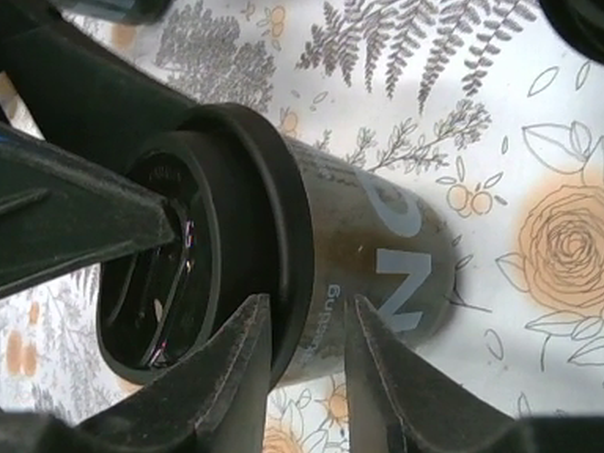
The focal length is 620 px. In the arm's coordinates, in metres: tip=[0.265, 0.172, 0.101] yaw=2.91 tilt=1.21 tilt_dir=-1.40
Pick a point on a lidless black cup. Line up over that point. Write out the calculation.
Lidless black cup: at (276, 219)
Spot straight below the gripper: (502, 316)
Gap right in the image ≈ -0.006 m
Gap up in the image ≈ 0.022 m
Image right, in the arm's axes = (cos(yaw), sin(yaw)) = (cos(2.91), sin(2.91)) = (-0.973, 0.230)
Image up, in the arm's axes = (-sin(yaw), cos(yaw)) = (-0.230, -0.973)
Move = gap right × image right + gap up × image up = -0.006 × (-0.973, 0.230) + 0.022 × (-0.230, -0.973) = (0.001, -0.023) m
Target = tip + move = (0.265, 0.172) + (0.001, -0.023) = (0.266, 0.149) m
Distance to move = √(0.001² + (-0.023)²) = 0.023 m
Lined up already (within 0.02 m)? 0.023 ≥ 0.02, so no
